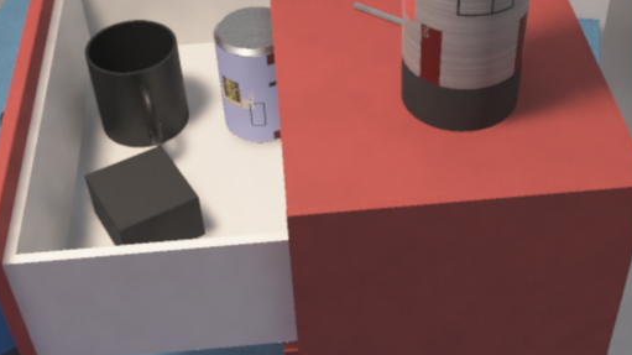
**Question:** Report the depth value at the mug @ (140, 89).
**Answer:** 901 mm

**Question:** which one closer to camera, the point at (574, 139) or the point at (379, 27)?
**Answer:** the point at (574, 139)

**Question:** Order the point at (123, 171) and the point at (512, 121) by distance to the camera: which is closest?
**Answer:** the point at (512, 121)

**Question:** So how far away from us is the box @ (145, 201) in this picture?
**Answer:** 839 mm

